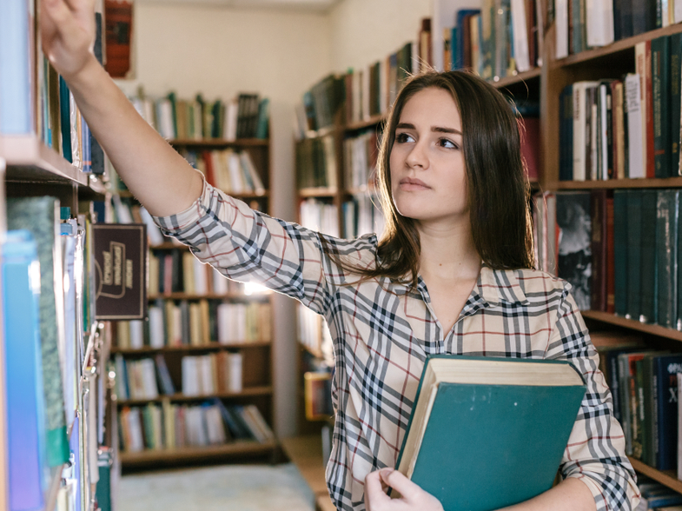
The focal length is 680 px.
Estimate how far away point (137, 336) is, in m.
3.97
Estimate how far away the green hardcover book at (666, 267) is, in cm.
144.1
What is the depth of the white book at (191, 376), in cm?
406.6
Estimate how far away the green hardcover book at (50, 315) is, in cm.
60.8
